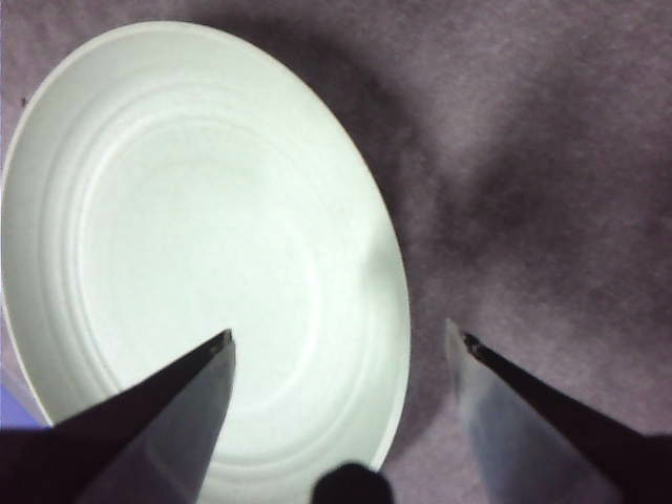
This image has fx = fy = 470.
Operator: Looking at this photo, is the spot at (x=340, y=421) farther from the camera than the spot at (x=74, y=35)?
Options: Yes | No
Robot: No
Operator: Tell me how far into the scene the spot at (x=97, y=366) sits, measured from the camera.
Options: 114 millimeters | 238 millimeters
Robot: 238 millimeters
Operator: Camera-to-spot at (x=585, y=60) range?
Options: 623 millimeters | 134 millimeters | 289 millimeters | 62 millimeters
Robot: 134 millimeters
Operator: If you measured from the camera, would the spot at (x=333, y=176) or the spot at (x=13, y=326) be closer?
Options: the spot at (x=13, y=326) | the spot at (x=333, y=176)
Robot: the spot at (x=333, y=176)
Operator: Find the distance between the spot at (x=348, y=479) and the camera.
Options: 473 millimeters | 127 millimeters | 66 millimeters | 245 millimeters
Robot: 66 millimeters
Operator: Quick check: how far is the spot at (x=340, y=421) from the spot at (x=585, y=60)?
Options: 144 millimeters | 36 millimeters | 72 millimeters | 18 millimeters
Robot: 144 millimeters
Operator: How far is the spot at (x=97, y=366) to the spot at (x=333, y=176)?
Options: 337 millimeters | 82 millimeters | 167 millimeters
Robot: 167 millimeters
